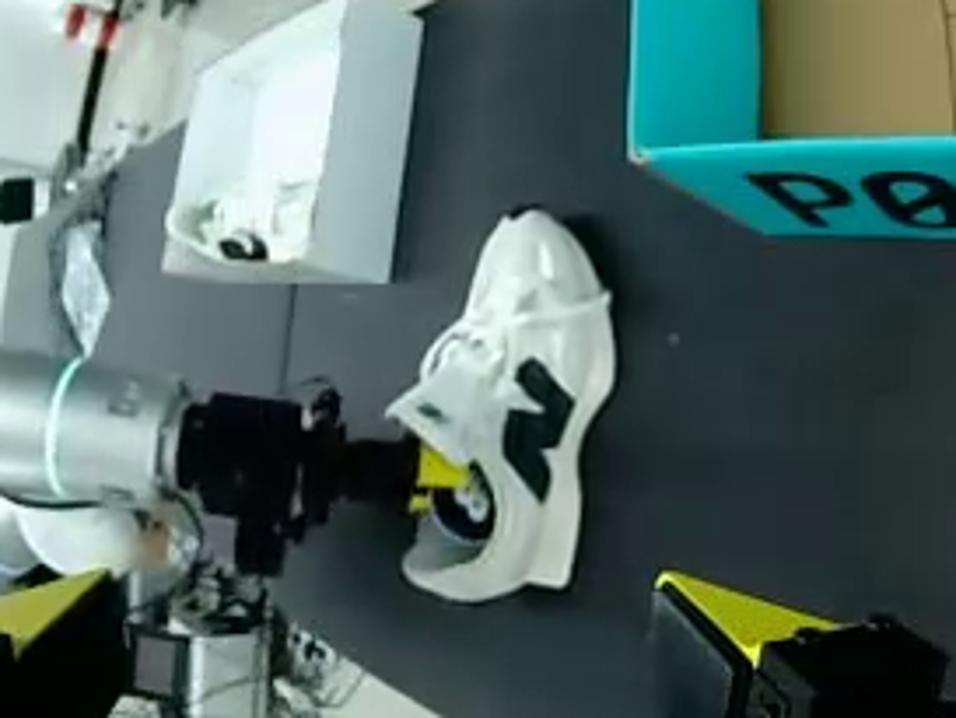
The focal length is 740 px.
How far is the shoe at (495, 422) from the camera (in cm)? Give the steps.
Real span ~ 28.6 cm
Edges: (455, 600), (544, 214)
Span in the image = sqrt((544 - 455)**2 + (600 - 214)**2) = 396 px
Distance = focal length * real span / span in the image = 740 * 28.6 / 396 = 53.4 cm
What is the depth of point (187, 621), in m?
2.19
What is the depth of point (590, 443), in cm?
53.0
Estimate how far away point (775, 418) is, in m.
0.42
